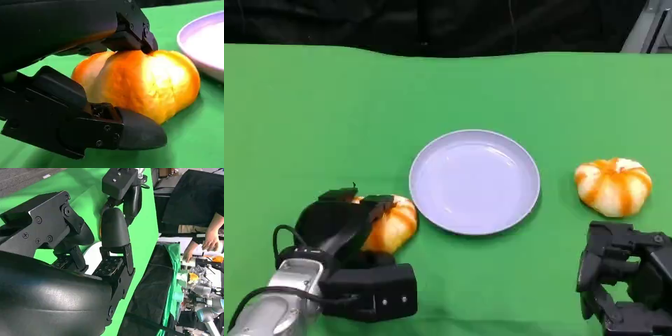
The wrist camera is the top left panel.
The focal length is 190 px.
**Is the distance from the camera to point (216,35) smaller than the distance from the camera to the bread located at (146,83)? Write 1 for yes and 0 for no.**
0

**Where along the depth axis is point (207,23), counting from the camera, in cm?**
24.9 centimetres

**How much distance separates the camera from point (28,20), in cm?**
5.9 centimetres

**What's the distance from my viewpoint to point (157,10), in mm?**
465 millimetres

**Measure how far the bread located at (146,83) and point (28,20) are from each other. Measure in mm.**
75 millimetres

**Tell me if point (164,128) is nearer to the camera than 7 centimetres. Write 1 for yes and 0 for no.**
0

